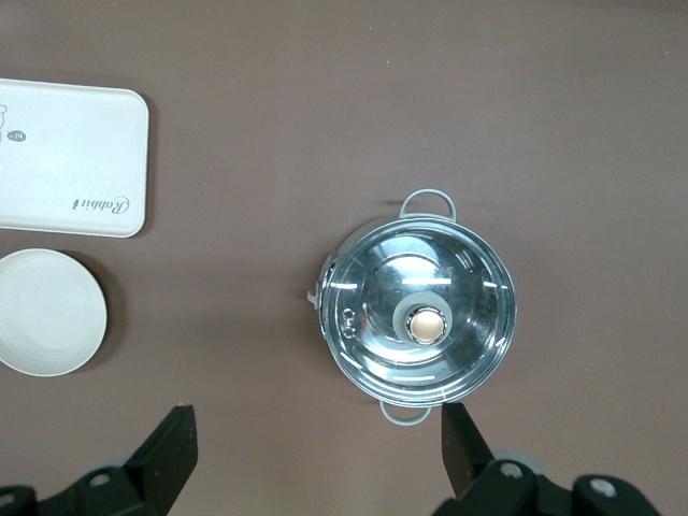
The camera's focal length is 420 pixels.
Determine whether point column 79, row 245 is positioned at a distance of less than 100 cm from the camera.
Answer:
Yep
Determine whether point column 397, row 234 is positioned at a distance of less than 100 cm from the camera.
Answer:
Yep
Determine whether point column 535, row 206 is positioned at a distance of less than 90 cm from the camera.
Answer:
Yep
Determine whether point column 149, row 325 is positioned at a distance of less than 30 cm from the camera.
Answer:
Nope
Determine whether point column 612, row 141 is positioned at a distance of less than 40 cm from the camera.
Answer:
Nope
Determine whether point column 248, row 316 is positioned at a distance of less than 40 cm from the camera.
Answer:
Nope
